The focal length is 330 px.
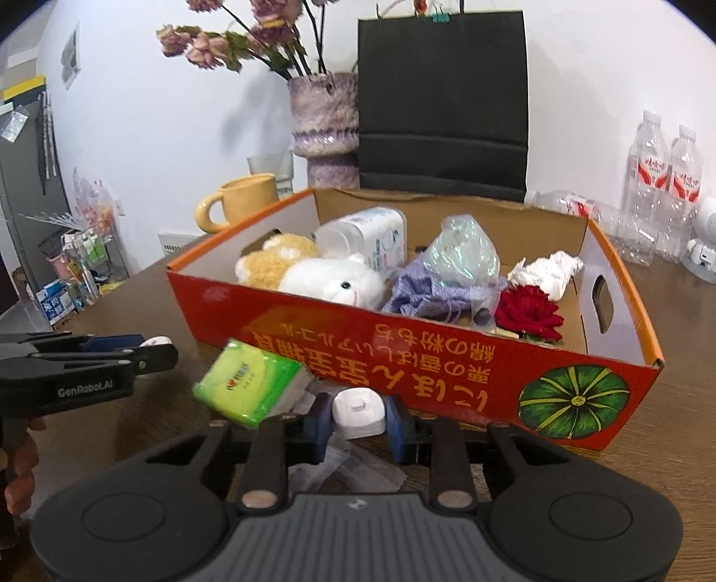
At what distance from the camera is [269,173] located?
1.756 feet

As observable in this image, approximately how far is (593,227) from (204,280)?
0.337 m

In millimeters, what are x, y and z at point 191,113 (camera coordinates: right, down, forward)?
(-477, -599, 724)

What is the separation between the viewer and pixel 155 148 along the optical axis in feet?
2.882

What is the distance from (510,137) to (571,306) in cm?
24.4

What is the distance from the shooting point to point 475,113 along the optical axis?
0.361 m

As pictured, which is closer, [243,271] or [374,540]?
[374,540]

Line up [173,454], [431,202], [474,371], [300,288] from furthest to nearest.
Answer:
[431,202]
[300,288]
[474,371]
[173,454]

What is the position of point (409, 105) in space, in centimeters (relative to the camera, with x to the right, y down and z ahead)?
(7.2, -30.9, 39.8)

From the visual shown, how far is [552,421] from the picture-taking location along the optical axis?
151 mm

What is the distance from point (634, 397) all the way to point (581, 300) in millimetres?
169

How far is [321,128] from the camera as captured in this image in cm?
47.0

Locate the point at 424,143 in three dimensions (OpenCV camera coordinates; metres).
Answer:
(0.094, -0.256, 0.420)

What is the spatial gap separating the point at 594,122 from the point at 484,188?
0.241 metres

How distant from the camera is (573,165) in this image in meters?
0.413

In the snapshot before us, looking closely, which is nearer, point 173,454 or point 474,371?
point 173,454

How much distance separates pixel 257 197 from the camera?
468 millimetres

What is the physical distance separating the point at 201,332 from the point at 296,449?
20.3 centimetres

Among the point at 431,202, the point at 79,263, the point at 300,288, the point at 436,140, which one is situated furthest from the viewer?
the point at 79,263

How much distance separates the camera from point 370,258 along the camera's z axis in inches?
11.34

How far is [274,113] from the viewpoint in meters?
0.625

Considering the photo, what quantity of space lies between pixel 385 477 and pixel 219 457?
4.24 inches

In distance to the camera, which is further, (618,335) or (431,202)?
(431,202)
